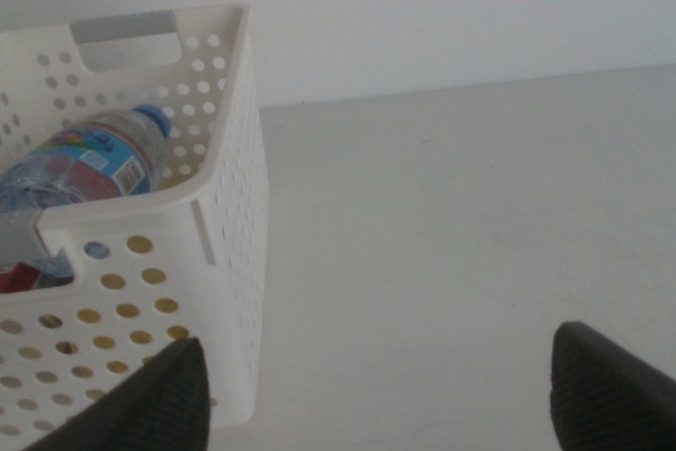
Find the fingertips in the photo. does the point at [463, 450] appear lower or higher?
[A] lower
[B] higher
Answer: A
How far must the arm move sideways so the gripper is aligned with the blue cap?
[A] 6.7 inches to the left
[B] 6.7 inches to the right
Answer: A
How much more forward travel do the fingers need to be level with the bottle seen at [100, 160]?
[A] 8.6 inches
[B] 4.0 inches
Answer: A
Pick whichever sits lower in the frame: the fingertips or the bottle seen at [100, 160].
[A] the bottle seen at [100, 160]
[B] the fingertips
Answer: B
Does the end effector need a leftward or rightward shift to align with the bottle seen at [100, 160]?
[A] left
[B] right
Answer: A
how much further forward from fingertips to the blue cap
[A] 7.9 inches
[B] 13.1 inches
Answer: B
